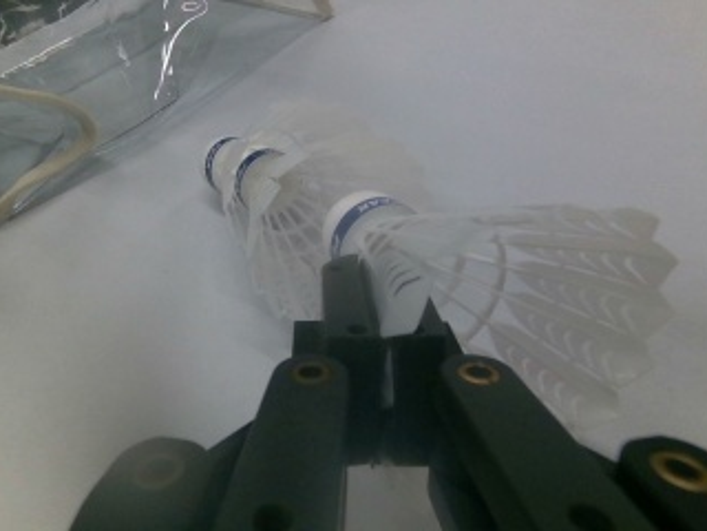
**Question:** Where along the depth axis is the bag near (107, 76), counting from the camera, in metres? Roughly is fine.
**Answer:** About 0.33 m

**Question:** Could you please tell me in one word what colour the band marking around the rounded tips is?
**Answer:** Blue

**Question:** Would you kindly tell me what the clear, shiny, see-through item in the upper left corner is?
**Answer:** A clear plastic bag

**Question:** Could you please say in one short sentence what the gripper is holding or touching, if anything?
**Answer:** The gripper's jaws are at a white tag attached to a shuttlecock.

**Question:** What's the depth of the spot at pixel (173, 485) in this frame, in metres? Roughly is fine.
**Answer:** About 0.05 m

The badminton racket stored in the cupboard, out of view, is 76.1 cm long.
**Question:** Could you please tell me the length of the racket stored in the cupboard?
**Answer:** 76.1 cm

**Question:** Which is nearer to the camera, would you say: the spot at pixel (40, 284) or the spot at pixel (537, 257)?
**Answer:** The spot at pixel (537, 257)

